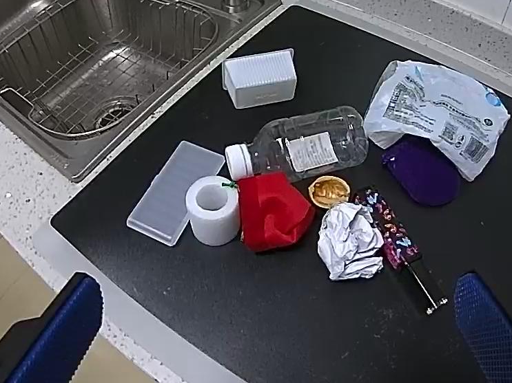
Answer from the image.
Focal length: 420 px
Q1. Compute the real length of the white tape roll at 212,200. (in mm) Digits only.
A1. 59

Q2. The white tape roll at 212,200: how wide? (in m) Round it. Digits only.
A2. 0.04

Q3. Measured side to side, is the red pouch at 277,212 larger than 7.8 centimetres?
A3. no

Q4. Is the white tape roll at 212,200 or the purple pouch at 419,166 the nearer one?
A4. white tape roll

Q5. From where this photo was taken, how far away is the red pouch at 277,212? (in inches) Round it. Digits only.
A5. 13

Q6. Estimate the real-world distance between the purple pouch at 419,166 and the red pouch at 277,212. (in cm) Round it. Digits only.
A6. 16

